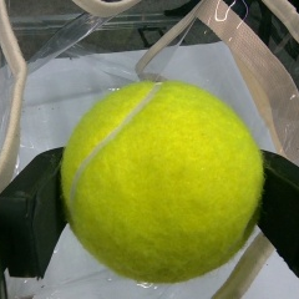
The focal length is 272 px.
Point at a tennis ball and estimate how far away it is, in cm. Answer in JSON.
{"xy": [163, 181], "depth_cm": 6.8}
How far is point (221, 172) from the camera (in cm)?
7.0
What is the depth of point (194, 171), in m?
0.068
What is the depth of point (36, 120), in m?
0.318
